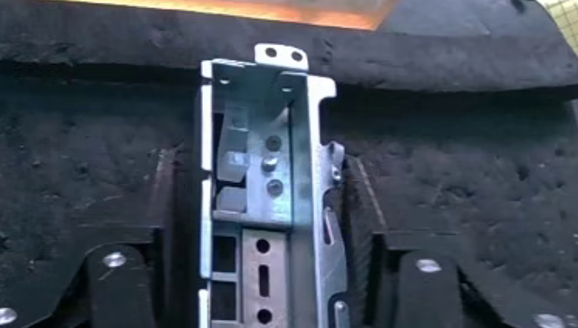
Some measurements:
Q: I need the actual distance from the spot at pixel 251,107 to the spot at pixel 183,20, not the on-screen one.
A: Approximately 4.2 cm.
Q: Which is nearer to the camera, would you say: the spot at pixel 170,98 or the spot at pixel 112,300?
A: The spot at pixel 112,300.
Q: Given the spot at pixel 183,20 and the spot at pixel 312,184, return the one closer to the camera.
A: The spot at pixel 312,184.
Q: Estimate the distance between the camera and the spot at pixel 11,107.
A: Approximately 16.9 cm.
Q: i need the depth for the spot at pixel 503,226
A: Approximately 20.2 cm.
Q: Measure the spot at pixel 112,300 to the spot at pixel 503,226, straight line.
A: Approximately 13.8 cm.
